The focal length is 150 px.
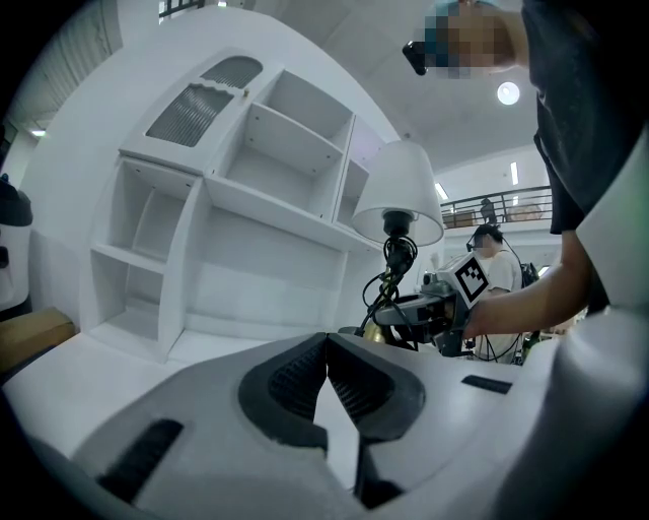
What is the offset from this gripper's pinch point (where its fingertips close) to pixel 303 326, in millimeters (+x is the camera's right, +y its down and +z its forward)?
(-114, 283, 600)

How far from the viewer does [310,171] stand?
68.9 centimetres

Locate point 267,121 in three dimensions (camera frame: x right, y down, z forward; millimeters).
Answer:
(-211, -496, 427)

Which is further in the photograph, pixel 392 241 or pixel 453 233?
pixel 453 233

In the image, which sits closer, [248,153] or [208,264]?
[208,264]

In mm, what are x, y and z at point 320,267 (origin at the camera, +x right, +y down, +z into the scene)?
(-23, 49, 768)

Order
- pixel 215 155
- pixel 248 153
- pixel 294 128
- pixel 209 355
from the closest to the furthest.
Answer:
pixel 215 155, pixel 209 355, pixel 294 128, pixel 248 153

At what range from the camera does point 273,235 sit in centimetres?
64.4

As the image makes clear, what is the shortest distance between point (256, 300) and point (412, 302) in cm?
58.7

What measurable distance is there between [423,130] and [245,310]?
576.2 centimetres

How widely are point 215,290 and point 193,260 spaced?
15.2 centimetres

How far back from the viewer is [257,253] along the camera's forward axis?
1.997 ft

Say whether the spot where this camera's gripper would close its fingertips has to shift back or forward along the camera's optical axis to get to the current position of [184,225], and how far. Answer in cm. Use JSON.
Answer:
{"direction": "forward", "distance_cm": 18.6}

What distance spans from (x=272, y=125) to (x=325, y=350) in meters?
0.683

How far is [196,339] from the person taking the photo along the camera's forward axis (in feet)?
1.322

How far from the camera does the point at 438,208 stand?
0.649 feet

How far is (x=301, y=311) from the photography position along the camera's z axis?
0.709 metres

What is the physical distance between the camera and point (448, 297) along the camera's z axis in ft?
0.607

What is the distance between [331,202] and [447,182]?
5.446 metres

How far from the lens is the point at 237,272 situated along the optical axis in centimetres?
56.8

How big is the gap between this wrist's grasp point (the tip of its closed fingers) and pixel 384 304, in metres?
0.144

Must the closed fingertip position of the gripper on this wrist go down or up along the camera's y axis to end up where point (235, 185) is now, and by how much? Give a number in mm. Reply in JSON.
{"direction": "up", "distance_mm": 242}

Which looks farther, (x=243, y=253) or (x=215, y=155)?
(x=243, y=253)

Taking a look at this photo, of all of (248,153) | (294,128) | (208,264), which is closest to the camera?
(294,128)

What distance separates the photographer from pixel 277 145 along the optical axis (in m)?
0.549

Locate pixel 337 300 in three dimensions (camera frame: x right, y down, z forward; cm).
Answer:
(6.4, 23.1, 81.8)

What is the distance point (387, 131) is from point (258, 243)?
1564mm
